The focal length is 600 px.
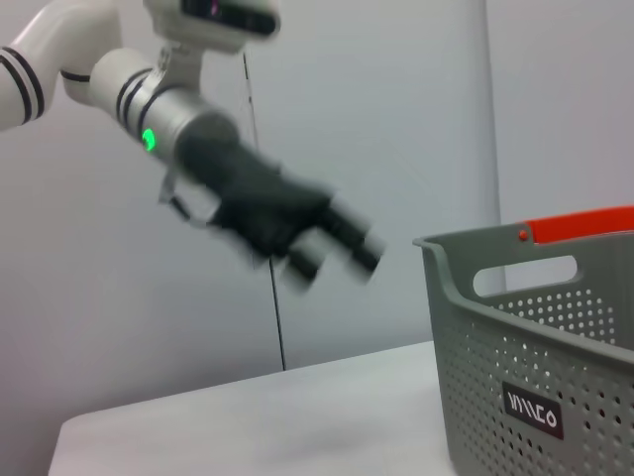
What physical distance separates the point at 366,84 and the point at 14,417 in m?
0.65

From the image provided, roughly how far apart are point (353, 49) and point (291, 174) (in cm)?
19.6

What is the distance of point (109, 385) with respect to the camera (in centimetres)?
81.6

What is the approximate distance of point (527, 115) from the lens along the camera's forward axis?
81.7 cm

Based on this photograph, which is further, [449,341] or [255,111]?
[255,111]

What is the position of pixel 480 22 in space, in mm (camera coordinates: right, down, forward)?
(230, -317, 884)

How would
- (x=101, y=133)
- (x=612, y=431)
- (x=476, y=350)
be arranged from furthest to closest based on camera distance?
(x=101, y=133), (x=476, y=350), (x=612, y=431)

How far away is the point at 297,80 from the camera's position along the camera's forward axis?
841 mm

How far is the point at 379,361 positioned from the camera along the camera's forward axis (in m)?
0.80

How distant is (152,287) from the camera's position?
82.0cm

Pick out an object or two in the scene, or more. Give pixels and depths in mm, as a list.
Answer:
- bin (535, 396): 370 mm

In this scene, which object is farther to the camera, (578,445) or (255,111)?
(255,111)

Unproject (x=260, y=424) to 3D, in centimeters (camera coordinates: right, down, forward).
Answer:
(-6.8, 19.8, 64.5)

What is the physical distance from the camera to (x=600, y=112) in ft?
2.33

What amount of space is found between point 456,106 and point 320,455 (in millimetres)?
556

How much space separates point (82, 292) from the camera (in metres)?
0.80

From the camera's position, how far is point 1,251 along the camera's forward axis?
2.519 feet

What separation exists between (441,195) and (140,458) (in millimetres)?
552
